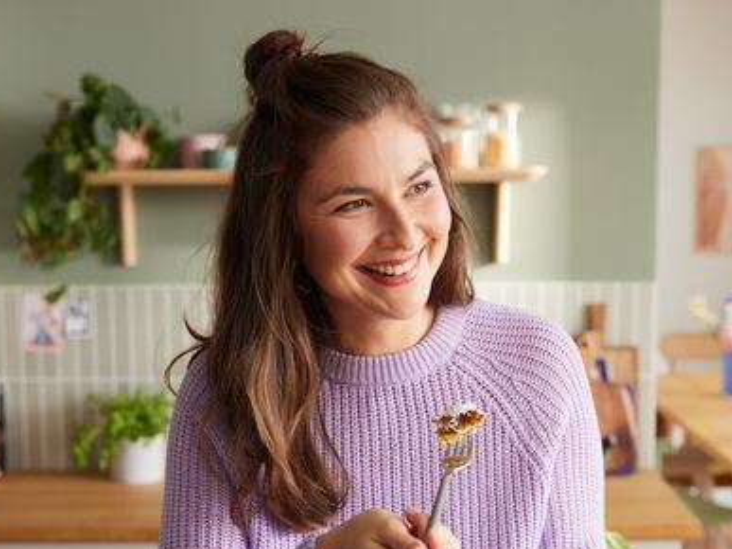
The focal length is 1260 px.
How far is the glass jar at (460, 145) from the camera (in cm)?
304.3
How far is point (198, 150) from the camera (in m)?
3.10
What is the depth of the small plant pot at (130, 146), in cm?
311.1
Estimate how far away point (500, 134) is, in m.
3.08
